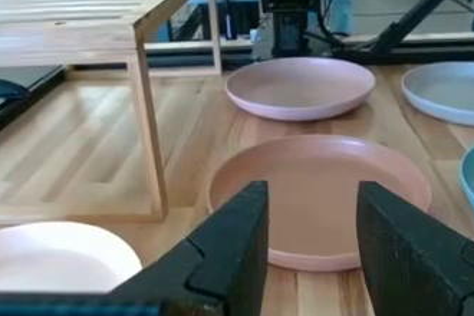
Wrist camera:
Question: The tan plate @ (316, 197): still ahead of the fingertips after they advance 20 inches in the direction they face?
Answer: no

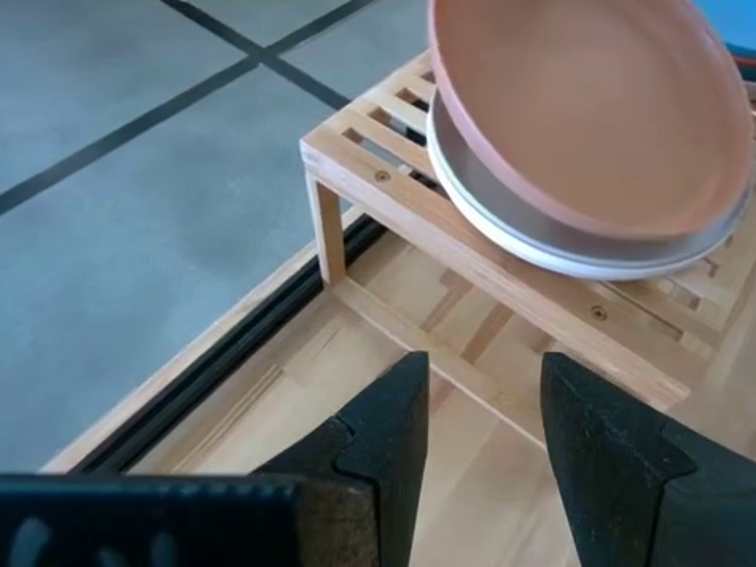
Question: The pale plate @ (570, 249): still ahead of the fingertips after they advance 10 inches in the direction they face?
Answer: no

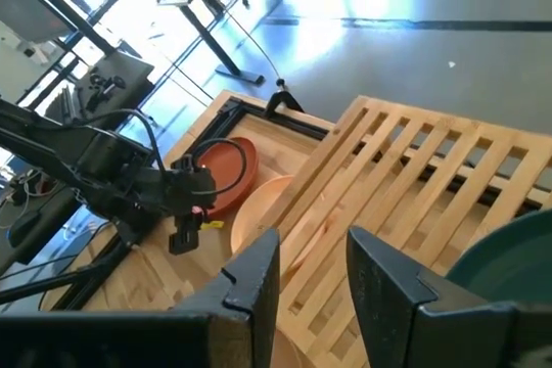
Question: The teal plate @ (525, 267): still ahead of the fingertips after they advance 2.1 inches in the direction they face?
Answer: yes

